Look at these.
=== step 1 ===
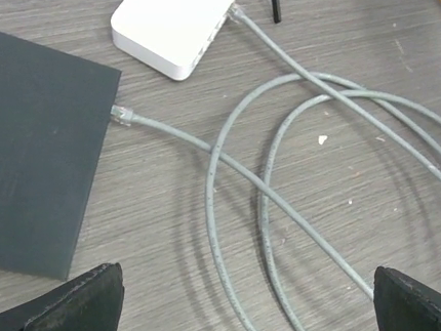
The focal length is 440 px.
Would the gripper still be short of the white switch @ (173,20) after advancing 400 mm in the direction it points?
Nope

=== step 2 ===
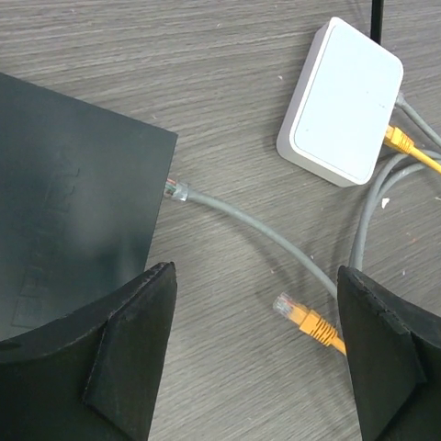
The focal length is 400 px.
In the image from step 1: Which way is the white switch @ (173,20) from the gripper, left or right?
Easy: left.

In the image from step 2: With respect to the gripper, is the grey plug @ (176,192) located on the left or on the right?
For the grey plug @ (176,192), it's left.

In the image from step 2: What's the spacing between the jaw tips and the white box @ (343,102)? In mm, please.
The fingertips are 170 mm from the white box @ (343,102).

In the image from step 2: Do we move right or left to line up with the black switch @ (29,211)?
Left.

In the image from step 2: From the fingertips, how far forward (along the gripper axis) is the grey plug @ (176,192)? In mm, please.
I'd say 78 mm.

